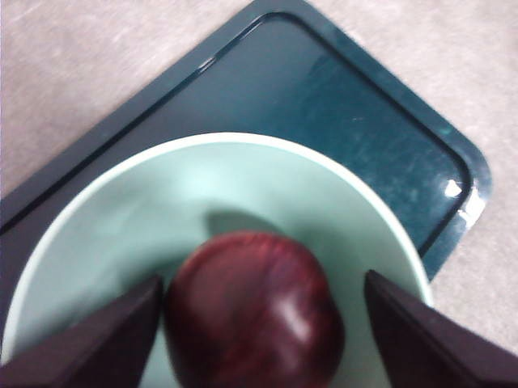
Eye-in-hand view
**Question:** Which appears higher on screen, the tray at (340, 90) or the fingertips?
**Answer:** The tray at (340, 90)

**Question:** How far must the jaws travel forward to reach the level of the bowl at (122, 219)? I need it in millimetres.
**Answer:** 15 millimetres

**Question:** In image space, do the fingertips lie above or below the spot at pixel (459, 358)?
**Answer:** Above

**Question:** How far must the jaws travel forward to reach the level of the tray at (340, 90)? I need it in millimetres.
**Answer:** 101 millimetres

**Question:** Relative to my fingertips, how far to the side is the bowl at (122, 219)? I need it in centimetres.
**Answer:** Left 5.2 centimetres

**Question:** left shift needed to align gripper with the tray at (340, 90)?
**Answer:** No

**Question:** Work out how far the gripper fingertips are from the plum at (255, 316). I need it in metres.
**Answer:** 0.023 metres

